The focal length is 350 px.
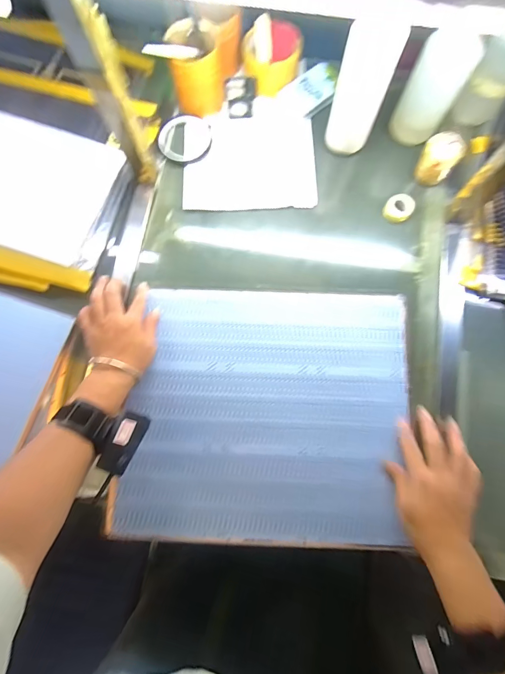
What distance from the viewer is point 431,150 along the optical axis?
1.719 feet

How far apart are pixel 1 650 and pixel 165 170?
59.9cm

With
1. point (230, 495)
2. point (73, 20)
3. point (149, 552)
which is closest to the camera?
point (73, 20)

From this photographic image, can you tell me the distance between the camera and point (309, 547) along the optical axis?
0.449 meters

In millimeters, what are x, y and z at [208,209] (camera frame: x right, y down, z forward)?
(-72, -208, 561)

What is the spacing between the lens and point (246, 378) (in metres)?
0.498

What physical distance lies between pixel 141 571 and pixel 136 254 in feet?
2.629

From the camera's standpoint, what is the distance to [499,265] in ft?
1.704

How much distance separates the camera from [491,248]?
1.726 feet

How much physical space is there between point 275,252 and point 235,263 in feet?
0.211

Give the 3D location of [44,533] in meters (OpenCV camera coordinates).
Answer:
(-0.198, 0.187, 0.328)

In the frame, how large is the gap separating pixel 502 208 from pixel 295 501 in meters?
0.542

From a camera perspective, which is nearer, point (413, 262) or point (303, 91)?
point (413, 262)

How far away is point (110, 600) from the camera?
817 mm

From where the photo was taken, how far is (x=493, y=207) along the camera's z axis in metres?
0.539

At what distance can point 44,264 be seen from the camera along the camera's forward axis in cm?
57.8

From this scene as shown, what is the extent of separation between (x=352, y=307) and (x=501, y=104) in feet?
1.346

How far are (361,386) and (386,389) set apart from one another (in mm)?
34

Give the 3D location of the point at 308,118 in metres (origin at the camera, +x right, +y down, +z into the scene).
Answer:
(0.096, -0.372, 0.589)

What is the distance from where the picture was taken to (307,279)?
53.7 centimetres

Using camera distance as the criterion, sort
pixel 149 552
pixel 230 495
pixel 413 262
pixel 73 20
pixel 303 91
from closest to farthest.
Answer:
1. pixel 73 20
2. pixel 230 495
3. pixel 413 262
4. pixel 303 91
5. pixel 149 552

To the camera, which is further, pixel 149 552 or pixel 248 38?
pixel 149 552
